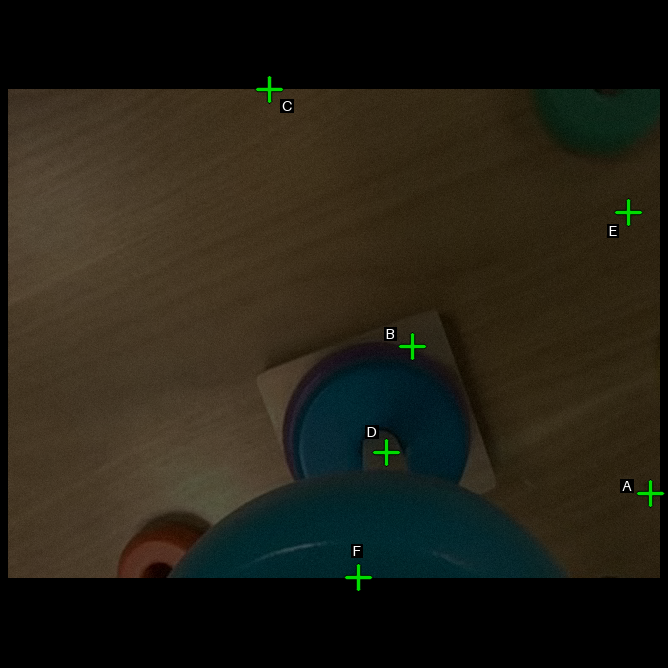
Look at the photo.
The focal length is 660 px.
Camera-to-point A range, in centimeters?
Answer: 30.1 centimetres
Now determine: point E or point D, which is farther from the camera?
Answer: Point E
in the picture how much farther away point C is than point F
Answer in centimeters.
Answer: 22.3 centimetres
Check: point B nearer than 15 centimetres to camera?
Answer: No
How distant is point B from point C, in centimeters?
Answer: 13.1 centimetres
